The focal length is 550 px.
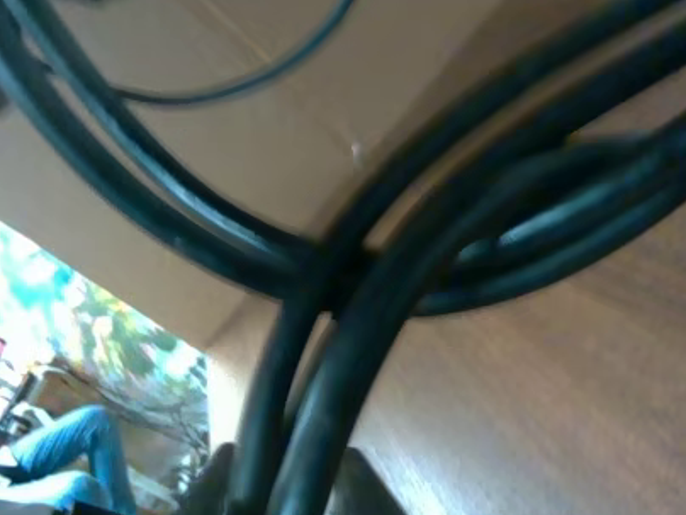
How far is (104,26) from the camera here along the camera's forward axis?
692 millimetres

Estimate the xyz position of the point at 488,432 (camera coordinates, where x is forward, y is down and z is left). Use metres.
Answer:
(0.356, 0.111, -0.091)

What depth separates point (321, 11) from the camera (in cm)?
76.5

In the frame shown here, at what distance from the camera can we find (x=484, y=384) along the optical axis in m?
0.382

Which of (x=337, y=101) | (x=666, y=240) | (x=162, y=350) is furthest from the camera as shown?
(x=162, y=350)

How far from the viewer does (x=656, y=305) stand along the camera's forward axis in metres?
0.328

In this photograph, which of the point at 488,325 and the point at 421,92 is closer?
the point at 488,325

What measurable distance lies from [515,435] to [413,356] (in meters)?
0.131

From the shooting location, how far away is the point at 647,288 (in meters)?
0.338

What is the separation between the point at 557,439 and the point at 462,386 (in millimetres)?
88

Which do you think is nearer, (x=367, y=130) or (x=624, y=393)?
(x=624, y=393)

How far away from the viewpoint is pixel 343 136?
828mm

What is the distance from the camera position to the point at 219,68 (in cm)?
75.0

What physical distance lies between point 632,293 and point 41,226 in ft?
2.343

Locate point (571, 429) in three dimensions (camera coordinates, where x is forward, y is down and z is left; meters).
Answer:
(0.316, 0.096, -0.126)

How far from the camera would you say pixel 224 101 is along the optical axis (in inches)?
30.14

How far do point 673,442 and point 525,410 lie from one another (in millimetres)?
85

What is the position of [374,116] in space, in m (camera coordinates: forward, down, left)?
(0.831, -0.209, -0.045)

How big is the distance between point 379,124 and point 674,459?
0.648m

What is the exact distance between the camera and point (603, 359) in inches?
12.96

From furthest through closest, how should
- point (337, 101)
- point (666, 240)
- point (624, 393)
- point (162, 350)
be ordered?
point (162, 350) > point (337, 101) > point (666, 240) > point (624, 393)

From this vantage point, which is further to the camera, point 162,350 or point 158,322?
point 162,350

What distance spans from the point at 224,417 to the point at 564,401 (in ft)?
1.411
